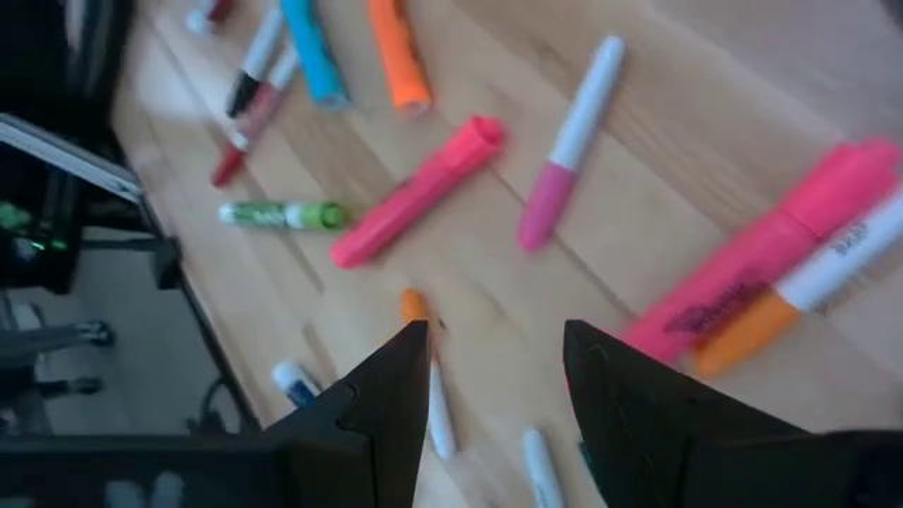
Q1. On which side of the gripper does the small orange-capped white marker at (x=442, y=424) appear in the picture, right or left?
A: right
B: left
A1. B

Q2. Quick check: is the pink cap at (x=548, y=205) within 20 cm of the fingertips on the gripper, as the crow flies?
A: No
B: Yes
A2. B

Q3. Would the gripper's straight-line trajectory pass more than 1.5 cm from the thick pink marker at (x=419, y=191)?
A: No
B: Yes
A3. B

